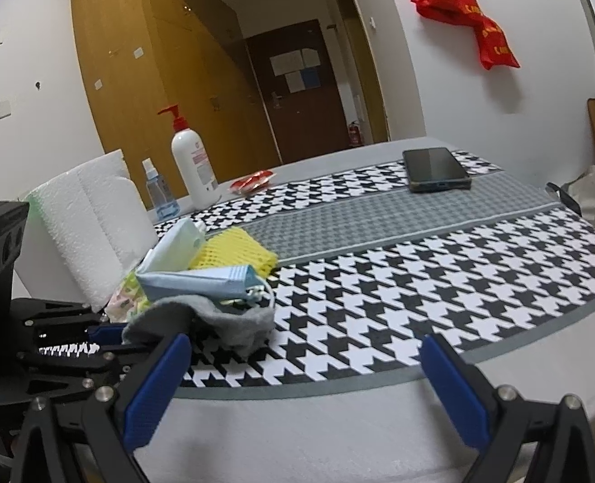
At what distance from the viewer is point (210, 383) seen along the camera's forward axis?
0.144 m

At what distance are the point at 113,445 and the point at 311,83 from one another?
4.006 meters

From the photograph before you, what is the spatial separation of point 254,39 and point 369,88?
1.961 metres

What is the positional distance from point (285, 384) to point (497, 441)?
4.38 inches

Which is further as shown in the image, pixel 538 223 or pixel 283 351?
pixel 538 223

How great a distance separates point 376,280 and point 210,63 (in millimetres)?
2450

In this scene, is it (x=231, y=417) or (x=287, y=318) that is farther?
(x=287, y=318)

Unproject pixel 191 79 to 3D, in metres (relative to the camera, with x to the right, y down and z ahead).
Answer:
(-0.736, -1.129, 1.585)

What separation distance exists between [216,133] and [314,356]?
2.080 m

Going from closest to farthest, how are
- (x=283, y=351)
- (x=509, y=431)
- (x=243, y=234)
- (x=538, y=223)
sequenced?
(x=509, y=431)
(x=283, y=351)
(x=538, y=223)
(x=243, y=234)

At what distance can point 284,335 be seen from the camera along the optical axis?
0.165 metres

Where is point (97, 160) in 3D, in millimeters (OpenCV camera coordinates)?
(-263, -110, 285)

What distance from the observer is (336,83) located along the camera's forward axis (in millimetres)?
3334

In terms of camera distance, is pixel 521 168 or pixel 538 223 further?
pixel 521 168

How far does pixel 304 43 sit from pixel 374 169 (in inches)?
146.37

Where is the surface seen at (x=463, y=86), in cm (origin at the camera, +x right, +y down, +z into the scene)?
(80.5, -78.1, 102.8)

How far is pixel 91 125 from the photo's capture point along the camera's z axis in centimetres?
130.6

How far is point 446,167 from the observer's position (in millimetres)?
309

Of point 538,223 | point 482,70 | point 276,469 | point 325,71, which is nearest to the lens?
point 276,469

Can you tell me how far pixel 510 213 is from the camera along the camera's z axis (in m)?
0.206

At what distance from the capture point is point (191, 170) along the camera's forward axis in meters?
0.441

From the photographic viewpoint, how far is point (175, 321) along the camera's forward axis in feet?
0.474

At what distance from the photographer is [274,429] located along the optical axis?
110 mm
